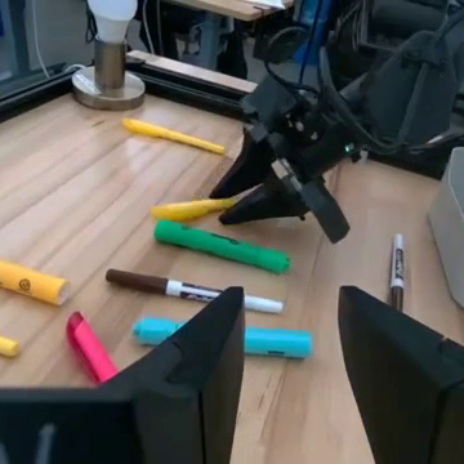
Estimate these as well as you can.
(1) What's the along-axis gap between the gripper tips and the pink marker at (83, 340)? No need to be exact.
Solution: Around 131 mm forward.
(2) The gripper should point straight at the pink marker at (83, 340). How far must it move in each in-plane direction? No need to be exact.
Solution: Move 122 mm to the left and 98 mm down.
(3) How far in front of the tool tip does the yellow marker at (0, 272) sit along the tool axis, ignoring sideways offset? No need to be exact.
Solution: That'd be 169 mm.
(4) How big is the sideways gap from the hand to the green marker at (172, 232), and which way? No need to be exact.
Solution: 86 mm to the left, more or less.
(5) Find the left/right offset of the yellow marker at (0, 272) relative to the tips of the gripper. No need to be exact.
Solution: 192 mm to the left, approximately.
(6) How far in front of the tool tip does the green marker at (172, 232) sit along the tool axis, ignoring sideways offset? No need to be exact.
Solution: Approximately 248 mm.
